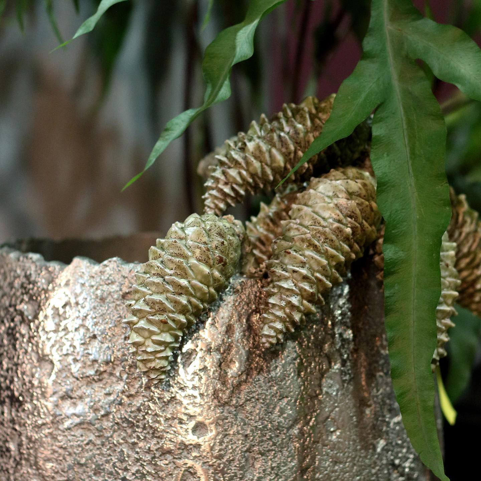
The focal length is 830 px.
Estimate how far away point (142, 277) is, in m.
0.382
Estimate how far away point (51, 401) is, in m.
0.402
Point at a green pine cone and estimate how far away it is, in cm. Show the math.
Position in the image: (318, 247)
Edge pixels: (263, 343), (360, 170)
Apparent size = √((360 - 263)² + (343 - 170)²) = 198 px
Physical size ≈ 9.5 cm
Depth = focal length · physical size / apparent size = 830 · 9.5 / 198 = 39.8 cm
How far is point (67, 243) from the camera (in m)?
0.582
